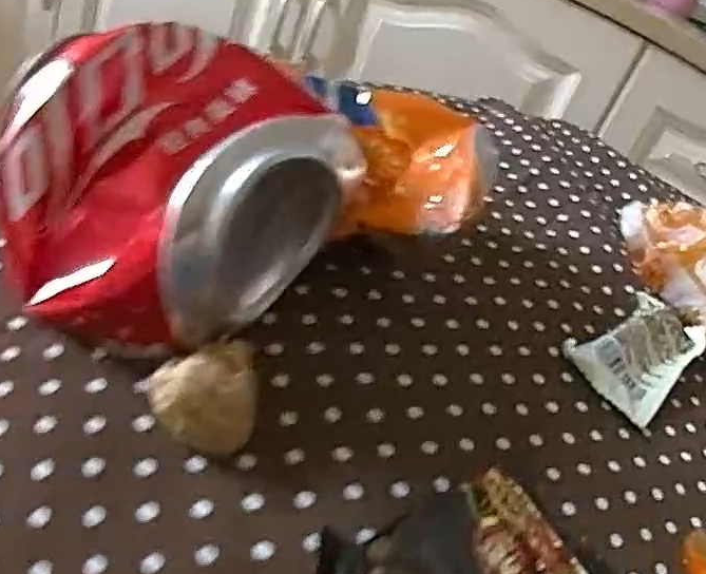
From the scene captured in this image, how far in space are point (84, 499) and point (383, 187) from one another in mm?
141

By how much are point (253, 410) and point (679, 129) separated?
0.767m

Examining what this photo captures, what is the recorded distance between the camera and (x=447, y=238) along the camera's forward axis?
0.247m

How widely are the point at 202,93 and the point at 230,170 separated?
0.177 ft

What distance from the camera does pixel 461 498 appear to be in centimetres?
14.0

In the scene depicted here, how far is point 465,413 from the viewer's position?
0.175 metres

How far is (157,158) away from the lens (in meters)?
0.169

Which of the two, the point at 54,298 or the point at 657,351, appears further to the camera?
the point at 657,351

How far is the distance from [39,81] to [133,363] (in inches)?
3.29

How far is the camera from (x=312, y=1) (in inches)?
31.35

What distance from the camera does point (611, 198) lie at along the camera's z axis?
1.106ft

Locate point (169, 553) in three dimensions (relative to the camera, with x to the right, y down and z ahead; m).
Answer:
(-0.038, 0.051, 0.119)

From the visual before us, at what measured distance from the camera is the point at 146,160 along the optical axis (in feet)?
0.552

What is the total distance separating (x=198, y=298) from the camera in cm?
14.0

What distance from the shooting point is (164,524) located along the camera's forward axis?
0.123m

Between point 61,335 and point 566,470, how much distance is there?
0.463 ft

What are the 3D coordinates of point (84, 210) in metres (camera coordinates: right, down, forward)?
(-0.070, -0.023, 0.161)

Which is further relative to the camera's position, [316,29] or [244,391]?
[316,29]

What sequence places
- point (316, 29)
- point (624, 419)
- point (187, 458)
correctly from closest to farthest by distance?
point (187, 458)
point (624, 419)
point (316, 29)

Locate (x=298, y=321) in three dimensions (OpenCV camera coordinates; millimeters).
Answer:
(-16, 10, 185)

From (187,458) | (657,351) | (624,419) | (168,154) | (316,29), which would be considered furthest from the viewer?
(316,29)

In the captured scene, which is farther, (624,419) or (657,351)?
(657,351)

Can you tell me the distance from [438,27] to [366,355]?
2.269 ft
